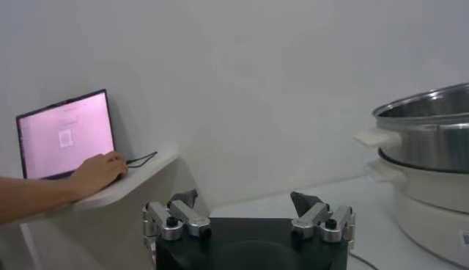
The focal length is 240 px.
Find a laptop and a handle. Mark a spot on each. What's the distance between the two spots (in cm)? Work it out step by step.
Laptop: pixel (66, 134), depth ≈ 76.4 cm
Handle: pixel (375, 138), depth ≈ 37.3 cm
Gap across the image ≈ 75.9 cm
Depth gap = 76.4 − 37.3 = 39.1 cm
Distance = √(gap across the image² + depth gap²) = √(75.9² + 39.1²) = 85.4 cm
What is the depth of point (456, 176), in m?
0.297
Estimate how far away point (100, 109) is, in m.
0.742
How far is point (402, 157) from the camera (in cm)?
35.7
